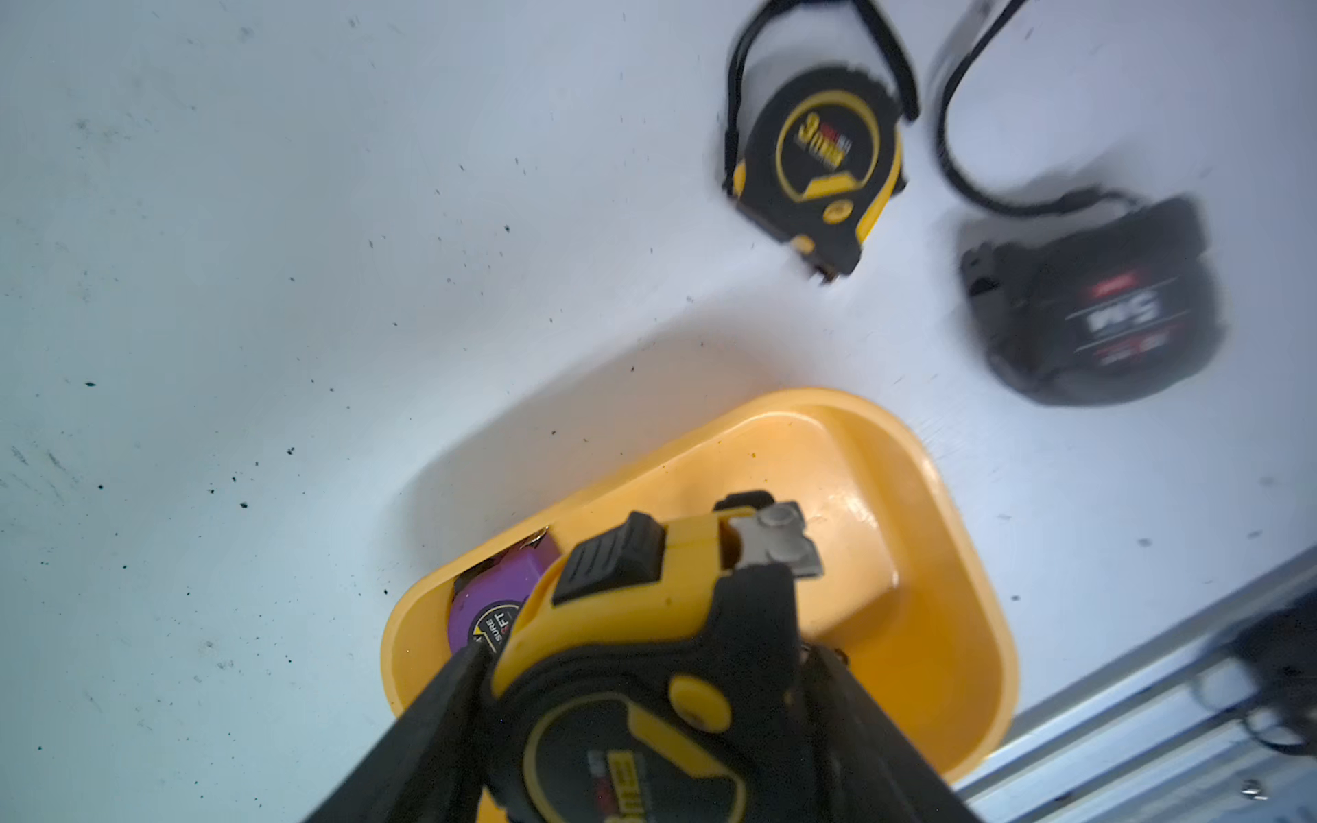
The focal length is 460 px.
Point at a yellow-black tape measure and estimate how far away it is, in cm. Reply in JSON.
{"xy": [811, 181], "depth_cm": 18.1}
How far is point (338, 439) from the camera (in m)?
0.258
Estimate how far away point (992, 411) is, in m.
0.218
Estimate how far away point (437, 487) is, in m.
0.256
